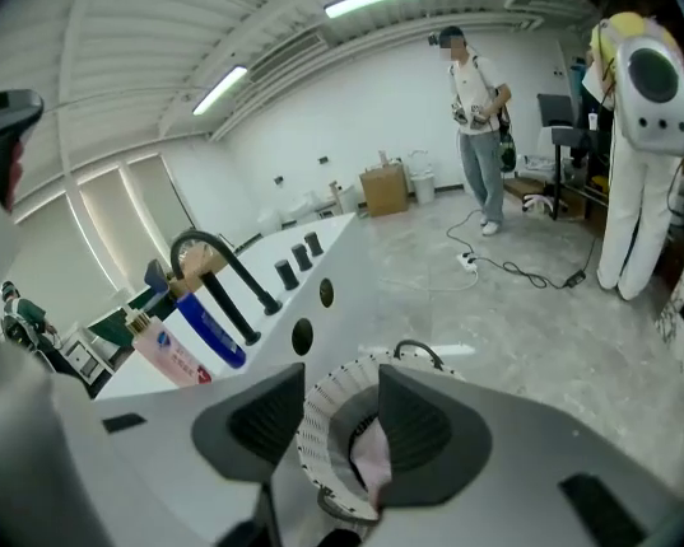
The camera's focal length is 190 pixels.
### Depth of the spot at column 166, row 266 from the viewer? (Unit: meters) Answer in a sentence.
It's roughly 2.78 m from the lens.

### The spot at column 485, row 374 and the spot at column 368, row 386: which of them is farther from the lens? Answer in a sentence.
The spot at column 485, row 374, it's more distant.

### Which is closer to the camera if you compare the spot at column 336, row 386 and the spot at column 432, row 227? Tell me briefly.
The spot at column 336, row 386.

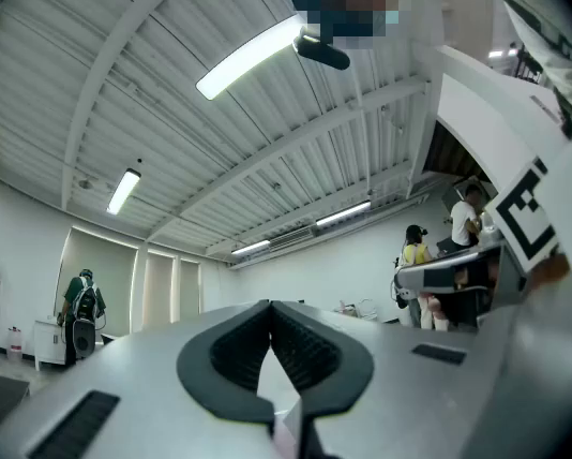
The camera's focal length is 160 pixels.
### Depth of the spot at column 283, row 196 from the viewer? (Unit: meters) Answer in a sentence.
It's roughly 3.06 m from the lens.

### The spot at column 125, row 270 and the spot at column 333, row 304: which of them is farther from the lens? Answer in a sentence.
The spot at column 333, row 304, it's more distant.

### Which is closer to the camera if you compare the spot at column 297, row 200 and the spot at column 274, row 75? Tell me briefly.
The spot at column 274, row 75.

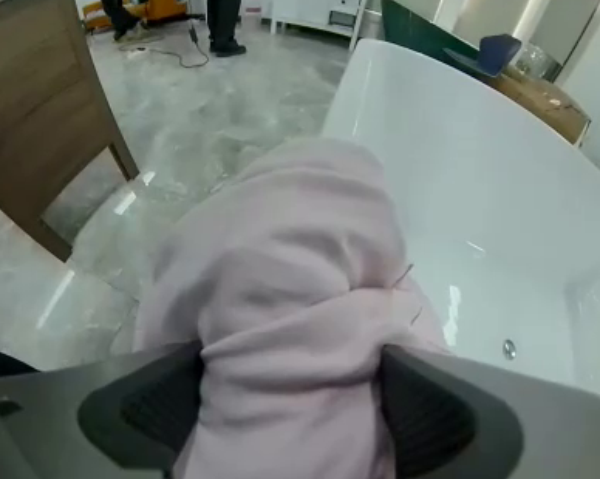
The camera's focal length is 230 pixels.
### Depth of the spot at column 104, row 232 from the viewer? (Unit: meters) Answer in a sentence.
It's roughly 0.73 m from the lens.

### The spot at column 87, row 189 and the spot at column 447, row 44: which of them is farther from the lens? Answer in a sentence.
The spot at column 447, row 44, it's more distant.

### Which is closer to the camera if you compare the spot at column 187, row 183 and the spot at column 419, row 47? Tell me briefly.
The spot at column 187, row 183.

